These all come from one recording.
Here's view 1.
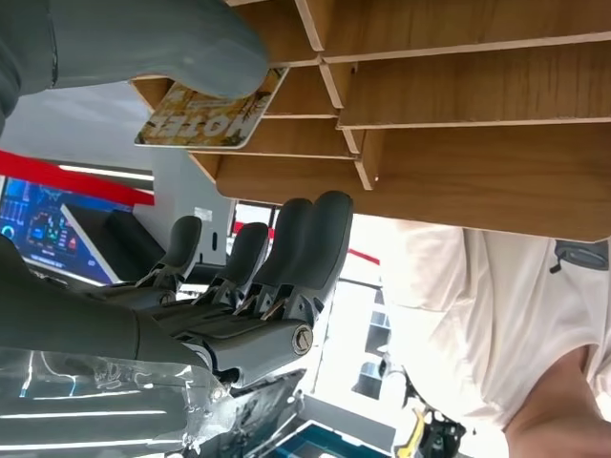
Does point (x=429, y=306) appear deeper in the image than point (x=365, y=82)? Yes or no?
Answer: Yes
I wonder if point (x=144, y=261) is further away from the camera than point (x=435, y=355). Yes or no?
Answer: Yes
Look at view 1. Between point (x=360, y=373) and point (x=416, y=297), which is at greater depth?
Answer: Point (x=360, y=373)
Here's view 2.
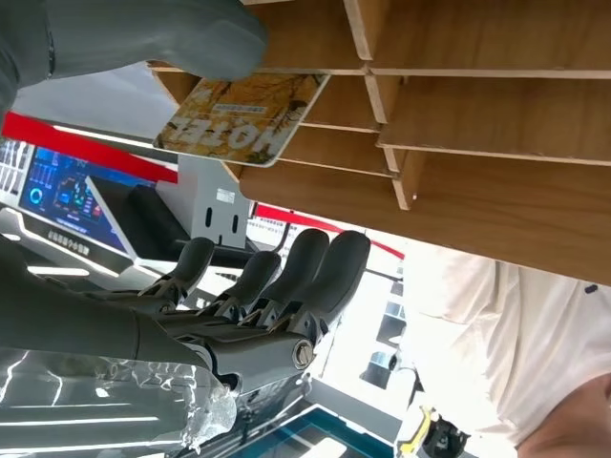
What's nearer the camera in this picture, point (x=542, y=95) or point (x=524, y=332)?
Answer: Point (x=542, y=95)
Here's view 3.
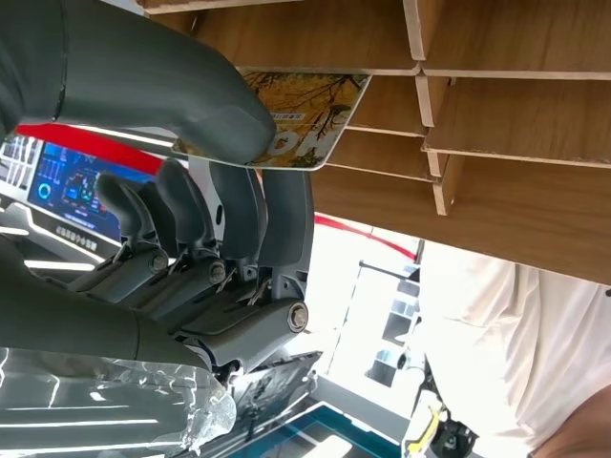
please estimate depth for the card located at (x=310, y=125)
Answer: 13.4 cm
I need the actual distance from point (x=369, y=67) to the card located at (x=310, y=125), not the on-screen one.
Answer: 2.6 cm
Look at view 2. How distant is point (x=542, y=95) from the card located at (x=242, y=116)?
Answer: 9.4 cm
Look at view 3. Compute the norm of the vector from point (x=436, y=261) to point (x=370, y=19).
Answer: 39.0 cm
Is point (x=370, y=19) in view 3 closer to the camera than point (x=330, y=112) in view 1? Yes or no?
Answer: Yes
